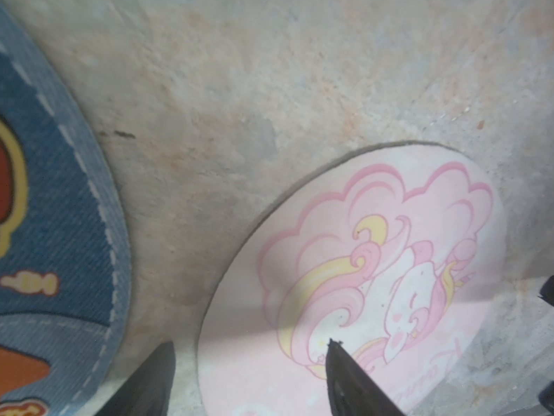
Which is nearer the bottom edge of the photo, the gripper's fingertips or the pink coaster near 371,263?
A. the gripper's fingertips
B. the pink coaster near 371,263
A

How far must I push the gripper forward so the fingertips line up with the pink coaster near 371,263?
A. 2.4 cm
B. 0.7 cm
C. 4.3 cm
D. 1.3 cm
A

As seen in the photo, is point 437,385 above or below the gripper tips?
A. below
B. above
A

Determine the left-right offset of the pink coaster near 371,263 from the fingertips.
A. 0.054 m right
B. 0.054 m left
A

